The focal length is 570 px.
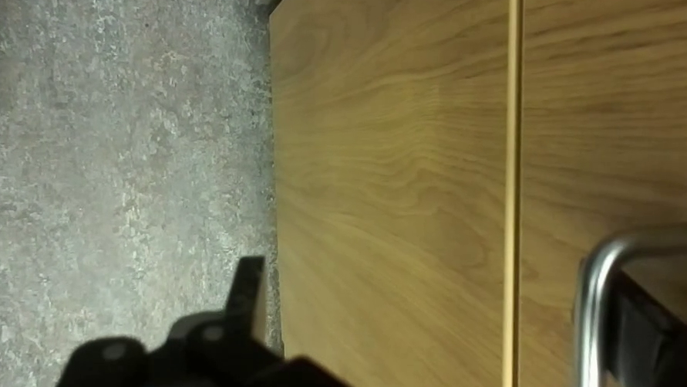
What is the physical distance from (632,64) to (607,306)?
7.4 cm

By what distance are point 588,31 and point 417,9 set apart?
0.457 feet

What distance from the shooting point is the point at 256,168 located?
881 mm

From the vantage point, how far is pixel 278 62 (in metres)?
0.717

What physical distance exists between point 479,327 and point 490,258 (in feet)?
0.121

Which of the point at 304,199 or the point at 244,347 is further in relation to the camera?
the point at 304,199

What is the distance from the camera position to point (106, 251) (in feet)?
2.720

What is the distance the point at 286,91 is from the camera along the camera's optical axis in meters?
0.683

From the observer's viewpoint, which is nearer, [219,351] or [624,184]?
[219,351]

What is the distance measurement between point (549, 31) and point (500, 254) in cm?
9.3

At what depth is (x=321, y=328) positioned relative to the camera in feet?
1.907

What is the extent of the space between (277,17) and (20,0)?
0.374 m

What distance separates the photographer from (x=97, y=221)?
2.693 feet

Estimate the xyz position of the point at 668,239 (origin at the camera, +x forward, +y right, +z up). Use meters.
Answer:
(0.154, 0.085, -0.012)

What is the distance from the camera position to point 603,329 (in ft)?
0.479

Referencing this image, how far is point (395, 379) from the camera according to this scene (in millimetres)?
382

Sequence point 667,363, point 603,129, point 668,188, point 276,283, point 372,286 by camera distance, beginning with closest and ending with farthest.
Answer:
point 667,363 → point 668,188 → point 603,129 → point 372,286 → point 276,283

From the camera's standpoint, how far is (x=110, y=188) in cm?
82.1

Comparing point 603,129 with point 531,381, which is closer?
point 603,129

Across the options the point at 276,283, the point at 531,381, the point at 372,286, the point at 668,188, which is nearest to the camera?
the point at 668,188

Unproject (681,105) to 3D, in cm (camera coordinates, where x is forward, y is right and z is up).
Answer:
(15.8, 9.0, 2.3)

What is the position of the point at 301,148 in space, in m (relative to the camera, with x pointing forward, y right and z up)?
(0.616, -0.047, 0.049)

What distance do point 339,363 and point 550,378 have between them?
32.6 cm
